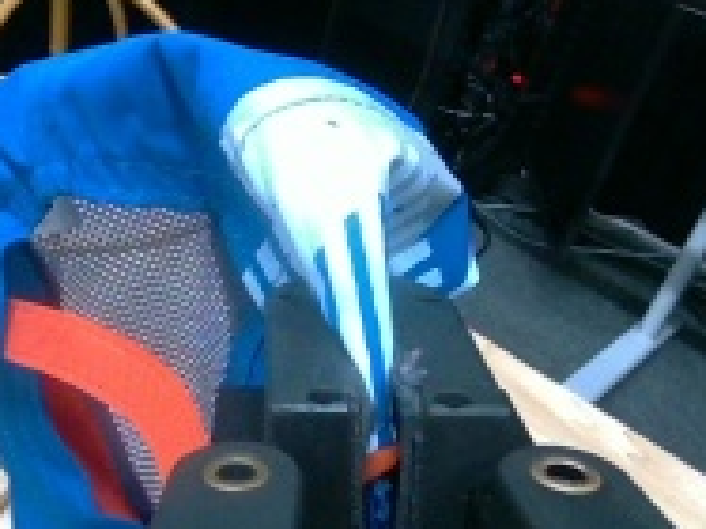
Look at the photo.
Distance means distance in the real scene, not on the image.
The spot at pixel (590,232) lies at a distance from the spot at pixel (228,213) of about 217.1cm.
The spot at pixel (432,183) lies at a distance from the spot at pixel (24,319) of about 7.4cm.
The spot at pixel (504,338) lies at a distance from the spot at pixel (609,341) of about 25.7cm.
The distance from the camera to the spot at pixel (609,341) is 182.4cm.
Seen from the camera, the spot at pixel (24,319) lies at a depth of 14.0cm.
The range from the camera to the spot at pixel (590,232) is 221.3cm.
